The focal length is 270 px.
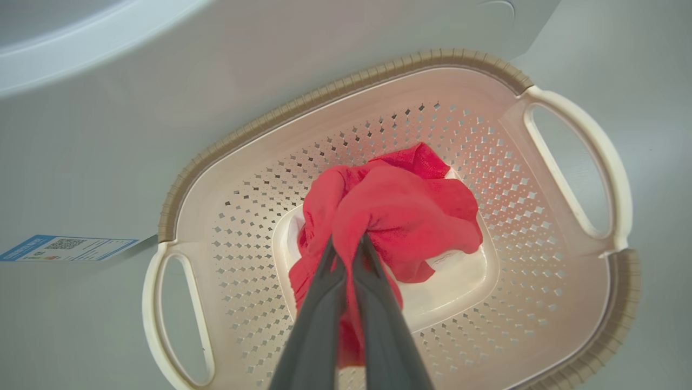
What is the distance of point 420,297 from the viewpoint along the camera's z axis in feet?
0.84

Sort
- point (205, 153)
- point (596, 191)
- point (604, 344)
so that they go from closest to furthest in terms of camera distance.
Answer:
point (604, 344)
point (205, 153)
point (596, 191)

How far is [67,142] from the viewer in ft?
0.45

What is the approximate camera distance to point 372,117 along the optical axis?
0.650 ft

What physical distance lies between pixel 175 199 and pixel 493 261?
274 mm

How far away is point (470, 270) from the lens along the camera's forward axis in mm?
258

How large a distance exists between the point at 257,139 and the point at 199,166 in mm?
47

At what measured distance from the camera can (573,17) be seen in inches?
13.20

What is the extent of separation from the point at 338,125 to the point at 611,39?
0.42 meters

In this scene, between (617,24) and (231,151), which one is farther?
(617,24)

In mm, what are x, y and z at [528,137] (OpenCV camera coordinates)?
(122, -47, 174)

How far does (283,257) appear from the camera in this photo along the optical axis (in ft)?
0.82

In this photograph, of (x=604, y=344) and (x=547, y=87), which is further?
(x=547, y=87)

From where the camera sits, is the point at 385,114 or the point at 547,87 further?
the point at 547,87

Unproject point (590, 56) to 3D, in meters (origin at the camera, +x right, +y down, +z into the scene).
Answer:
(0.316, -0.197, 0.325)

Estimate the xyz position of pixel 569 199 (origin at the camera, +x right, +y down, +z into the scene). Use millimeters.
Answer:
(139, -5, 162)

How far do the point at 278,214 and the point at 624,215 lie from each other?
9.43 inches

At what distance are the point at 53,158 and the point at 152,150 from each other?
50mm

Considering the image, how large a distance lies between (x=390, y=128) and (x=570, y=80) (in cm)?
28.1

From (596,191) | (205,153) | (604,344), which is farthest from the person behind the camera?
(596,191)

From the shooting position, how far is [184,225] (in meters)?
0.19

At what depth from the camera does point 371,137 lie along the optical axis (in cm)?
21.4

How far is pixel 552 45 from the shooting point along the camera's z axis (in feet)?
1.06
